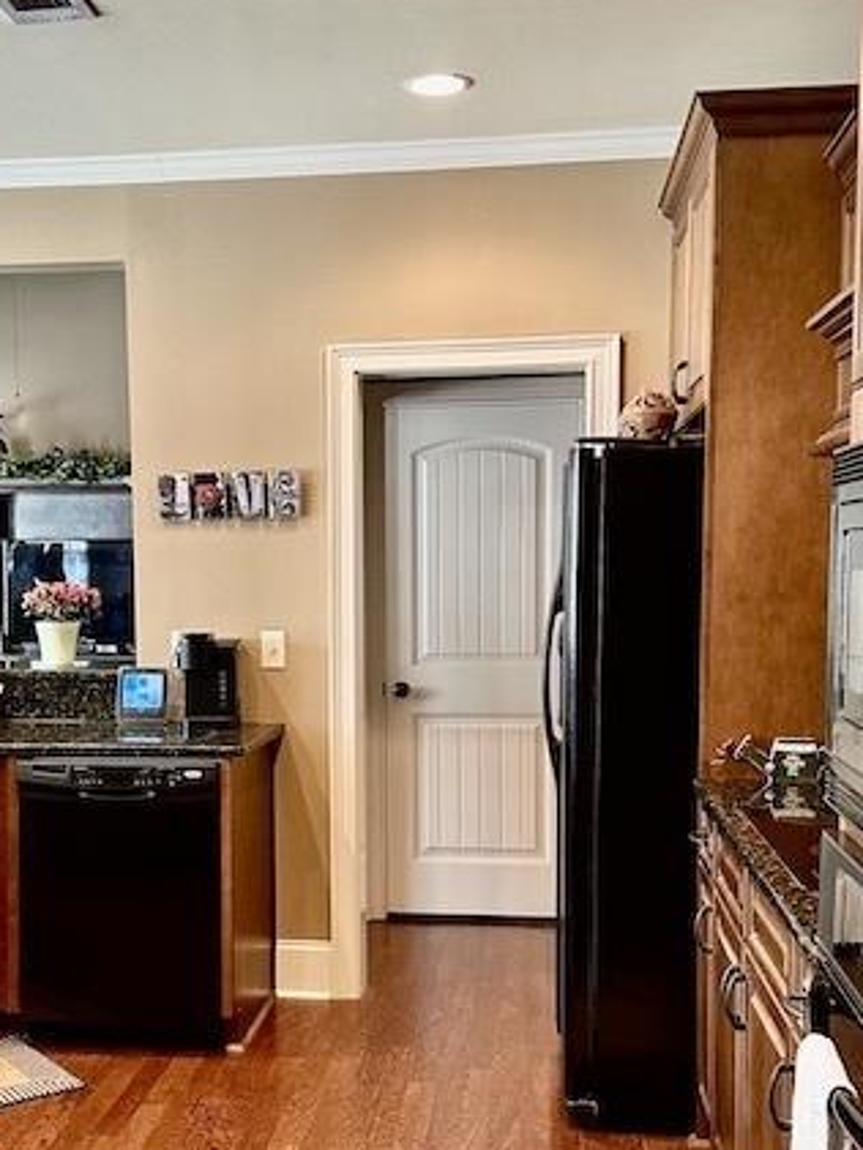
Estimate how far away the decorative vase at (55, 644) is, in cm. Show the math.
Edges: (57, 619), (57, 670)
Real span ≈ 17.2 cm
Apparent span = 670 − 619 = 51 px
Focal length ≈ 1260 px
Distance from the camera = focal length × real span ÷ apparent span = 1260 × 17.2 ÷ 51 = 424.9 cm
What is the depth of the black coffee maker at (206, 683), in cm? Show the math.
Edges: (205, 632), (205, 725)
Real span ≈ 28.9 cm
Apparent span = 725 − 632 = 93 px
Distance from the camera = focal length × real span ÷ apparent span = 1260 × 28.9 ÷ 93 = 391.5 cm
